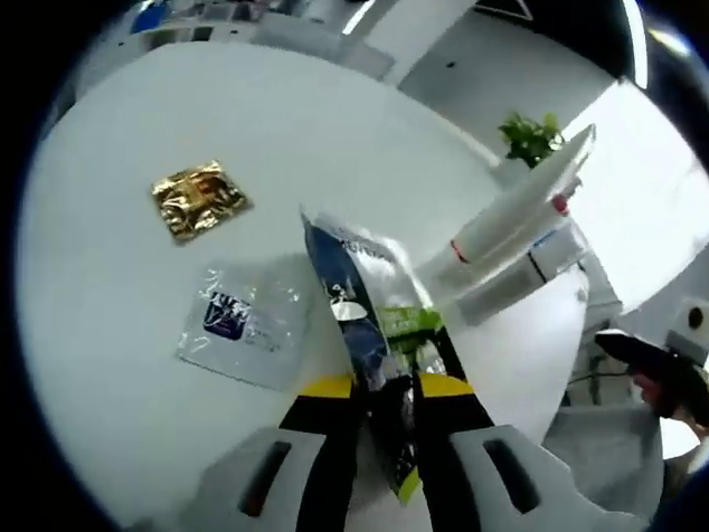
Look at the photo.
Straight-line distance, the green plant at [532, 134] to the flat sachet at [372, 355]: 0.97 m.
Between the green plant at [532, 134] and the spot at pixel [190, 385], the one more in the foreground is the spot at pixel [190, 385].
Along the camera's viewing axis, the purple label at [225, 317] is 0.11 m out.
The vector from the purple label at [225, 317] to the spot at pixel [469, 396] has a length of 0.12 m.
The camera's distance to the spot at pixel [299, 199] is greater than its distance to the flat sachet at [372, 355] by 0.07 m.
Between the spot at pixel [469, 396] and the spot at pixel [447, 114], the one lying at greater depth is the spot at pixel [447, 114].
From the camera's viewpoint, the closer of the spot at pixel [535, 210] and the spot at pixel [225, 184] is the spot at pixel [535, 210].
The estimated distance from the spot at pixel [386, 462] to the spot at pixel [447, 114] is 3.02 m.
